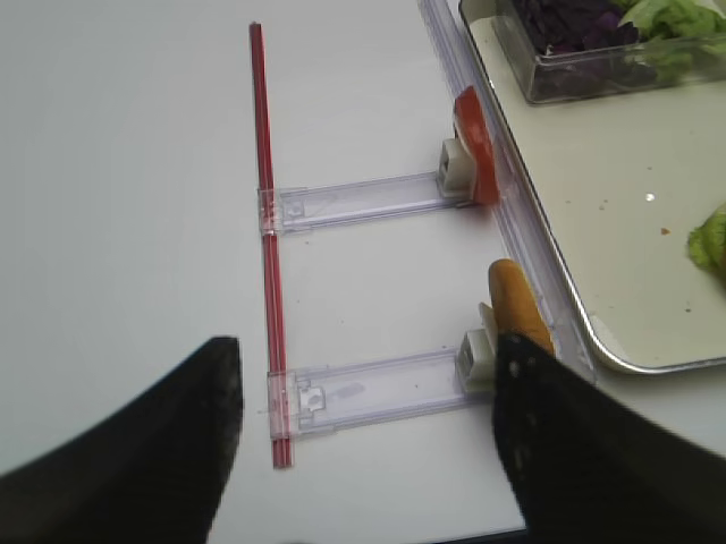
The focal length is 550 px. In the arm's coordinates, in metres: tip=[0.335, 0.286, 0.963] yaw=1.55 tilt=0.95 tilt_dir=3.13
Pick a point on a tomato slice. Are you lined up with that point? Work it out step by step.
Tomato slice: at (467, 110)
Where the gripper would land if lowered vertically: (368, 513)
Gap right in the image ≈ 0.070 m
Gap up in the image ≈ 0.234 m
Image right, in the arm's axes = (cos(yaw), sin(yaw)) = (cos(1.55), sin(1.55)) = (0.021, 1.000)
Image up, in the arm's axes = (-sin(yaw), cos(yaw)) = (-1.000, 0.021)
Move = gap right × image right + gap up × image up = 0.070 × (0.021, 1.000) + 0.234 × (-1.000, 0.021) = (-0.233, 0.075) m
New position = tip + move = (0.335, 0.286) + (-0.233, 0.075) = (0.102, 0.361) m
Length of the move = √((-0.233)² + 0.075²) = 0.245 m
Lined up (within 0.02 m)? 0.245 ≥ 0.02, so no
